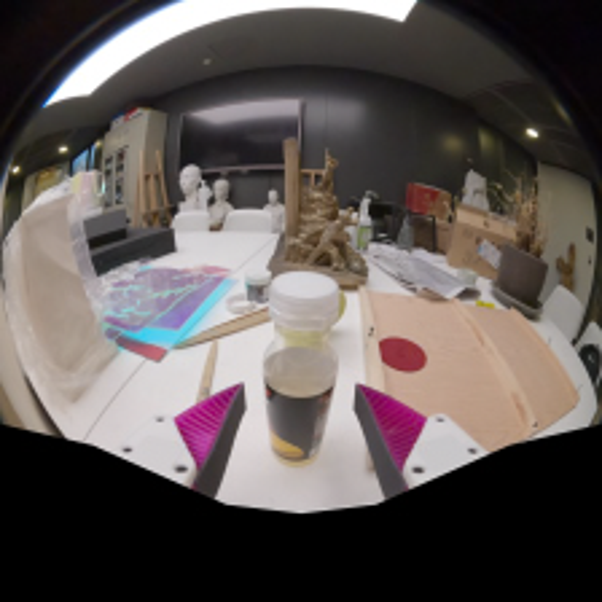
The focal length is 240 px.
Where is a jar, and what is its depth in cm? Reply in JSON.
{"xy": [299, 364], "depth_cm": 13.5}
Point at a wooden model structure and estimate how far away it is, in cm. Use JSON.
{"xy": [315, 240], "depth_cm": 66.0}
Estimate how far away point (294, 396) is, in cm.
14.0
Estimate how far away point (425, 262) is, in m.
0.866
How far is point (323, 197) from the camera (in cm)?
68.6
